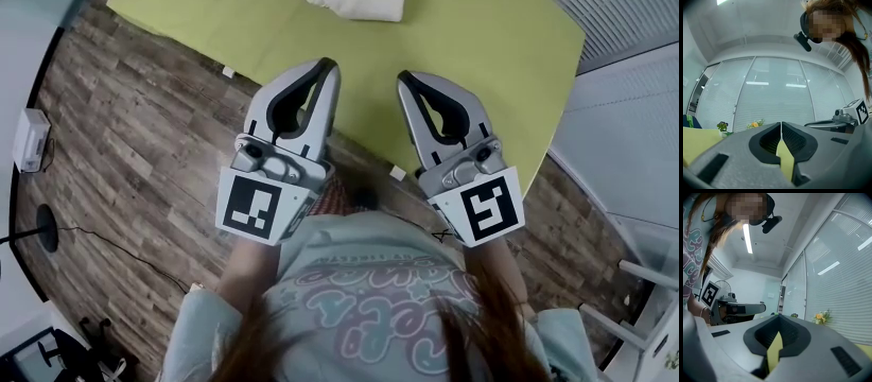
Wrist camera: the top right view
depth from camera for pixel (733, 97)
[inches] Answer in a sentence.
Its depth is about 27.2 in.
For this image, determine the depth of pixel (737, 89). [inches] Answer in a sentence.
The camera is 29.6 in from pixel (737, 89).
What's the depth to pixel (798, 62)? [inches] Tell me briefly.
Roughly 46.3 in from the viewpoint.
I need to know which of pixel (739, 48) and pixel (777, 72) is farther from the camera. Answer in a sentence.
Pixel (739, 48), it's more distant.
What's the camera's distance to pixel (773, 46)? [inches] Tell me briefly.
59.9 in or so.
